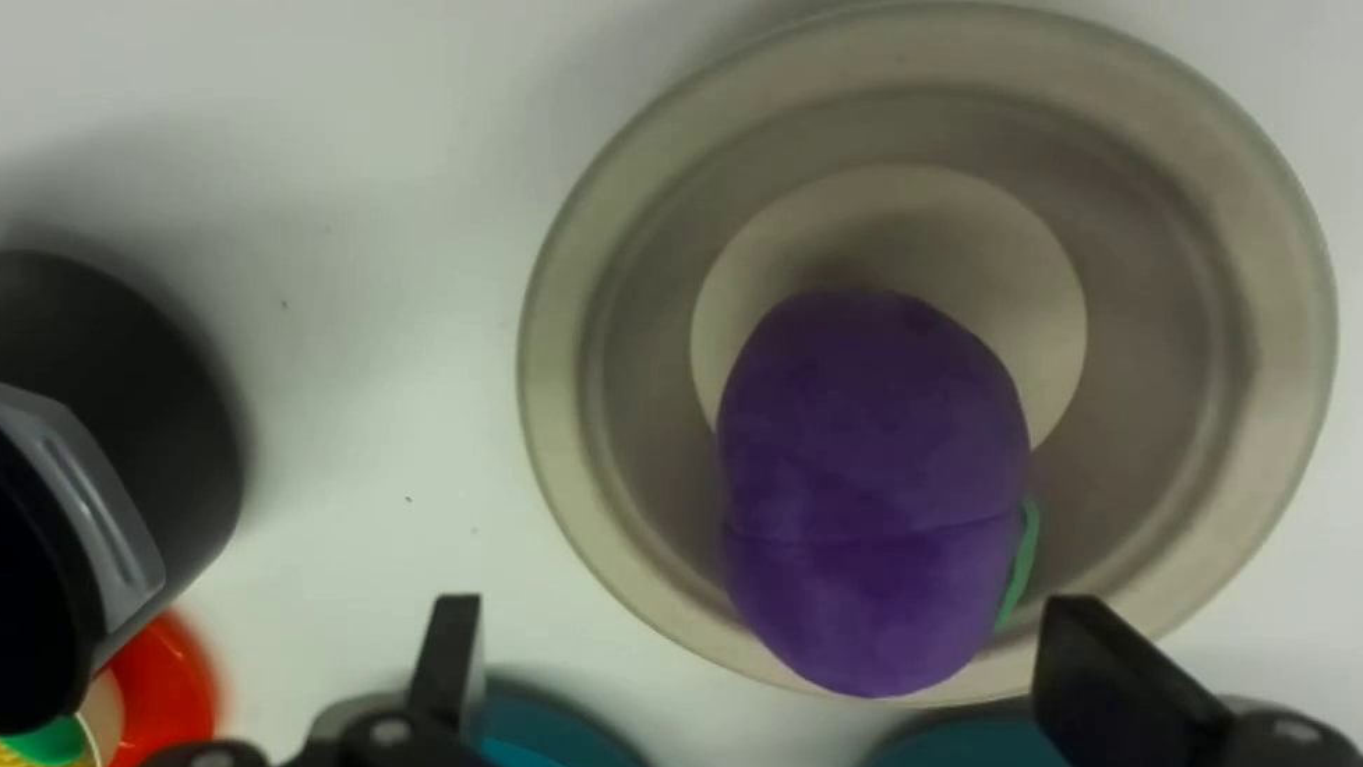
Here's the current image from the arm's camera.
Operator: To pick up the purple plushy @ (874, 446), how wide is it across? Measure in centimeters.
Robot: 5.5 cm
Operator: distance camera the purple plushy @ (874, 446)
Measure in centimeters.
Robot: 18.7 cm
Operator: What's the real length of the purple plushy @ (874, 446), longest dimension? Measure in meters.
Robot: 0.081 m
